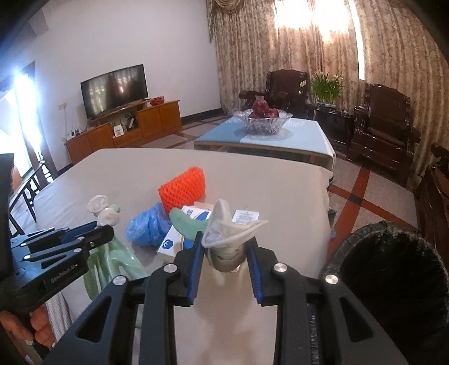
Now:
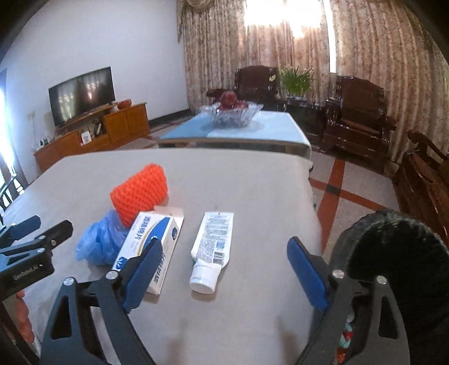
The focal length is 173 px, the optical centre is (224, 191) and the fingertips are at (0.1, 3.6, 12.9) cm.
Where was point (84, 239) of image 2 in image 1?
[137, 224]
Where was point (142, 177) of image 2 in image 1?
[186, 177]
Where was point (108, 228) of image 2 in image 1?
[156, 217]
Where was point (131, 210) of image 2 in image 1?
[175, 203]
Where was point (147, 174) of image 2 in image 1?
[190, 175]
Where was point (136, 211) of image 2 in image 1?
[179, 205]
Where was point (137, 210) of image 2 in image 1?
[180, 204]
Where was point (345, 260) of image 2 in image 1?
[338, 264]
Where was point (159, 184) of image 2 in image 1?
[199, 184]
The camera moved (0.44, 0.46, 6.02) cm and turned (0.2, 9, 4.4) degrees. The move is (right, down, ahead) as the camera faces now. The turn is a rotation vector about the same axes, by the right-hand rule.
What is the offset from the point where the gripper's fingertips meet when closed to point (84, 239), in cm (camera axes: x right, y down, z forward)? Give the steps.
In image 1: (137, 224)
Lens distortion: too large to triangulate
Depth: about 16.6 cm
Right of the camera: about -18.5 cm
Down from the camera: about 6.4 cm
From the fingertips = (right, down, depth) - fingertips = (-18.5, 6.4, 16.6) - (0.1, 3.6, 12.9) = (-18.6, 2.8, 3.7) cm
Between the fingers? no
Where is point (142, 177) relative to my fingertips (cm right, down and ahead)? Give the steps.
In image 1: (186, 177)
Lens distortion: too large to triangulate
Depth: about 24.3 cm
Right of the camera: about -12.6 cm
Down from the camera: about -2.2 cm
From the fingertips = (right, down, depth) - fingertips = (-12.6, -2.2, 24.3) - (0.1, 3.6, 12.9) = (-12.7, -5.8, 11.4) cm
Between the fingers? no
